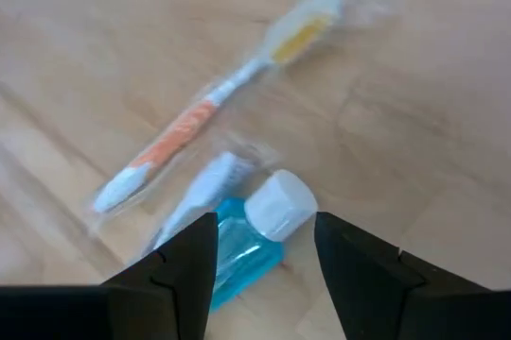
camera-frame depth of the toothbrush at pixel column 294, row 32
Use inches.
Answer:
Approx. 5.0 in
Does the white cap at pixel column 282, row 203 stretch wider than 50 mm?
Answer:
Nope
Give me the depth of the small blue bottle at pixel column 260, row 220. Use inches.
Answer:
Approx. 5.3 in
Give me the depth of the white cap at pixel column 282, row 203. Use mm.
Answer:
Approx. 130 mm
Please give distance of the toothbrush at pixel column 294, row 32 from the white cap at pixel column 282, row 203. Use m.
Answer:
Approx. 0.071 m
